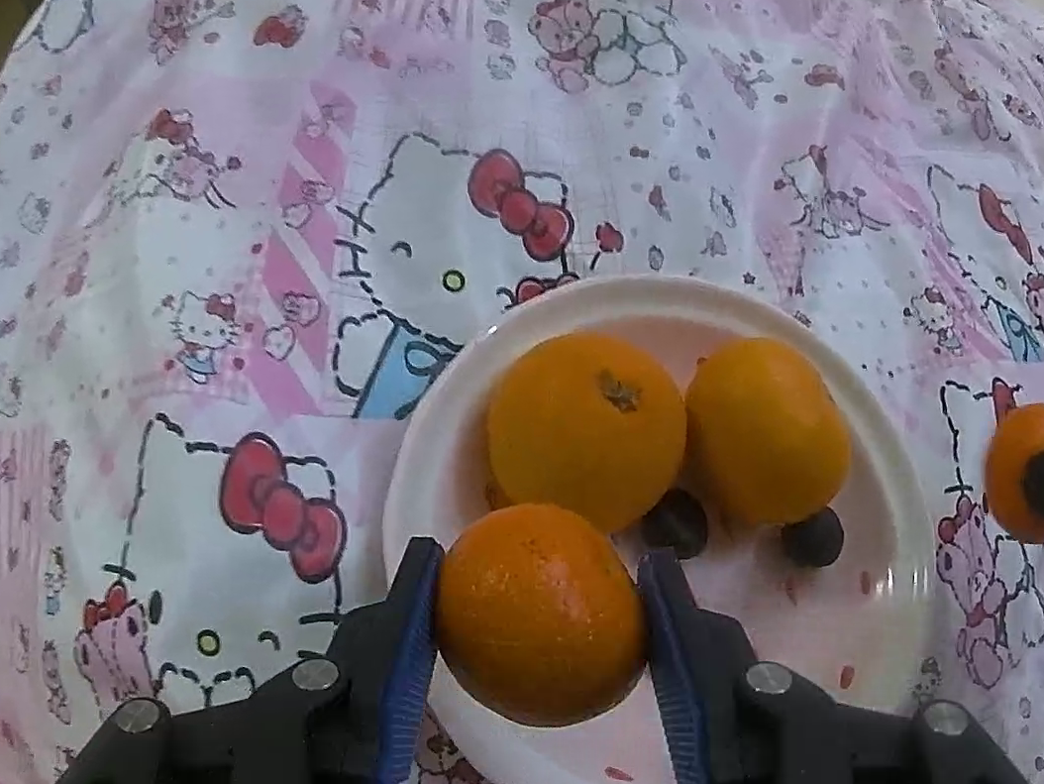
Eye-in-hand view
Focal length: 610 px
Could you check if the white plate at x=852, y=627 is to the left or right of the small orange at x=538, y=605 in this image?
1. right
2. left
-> 1
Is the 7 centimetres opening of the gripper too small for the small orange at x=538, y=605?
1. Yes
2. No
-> 2
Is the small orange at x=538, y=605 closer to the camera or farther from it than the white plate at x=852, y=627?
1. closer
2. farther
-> 1
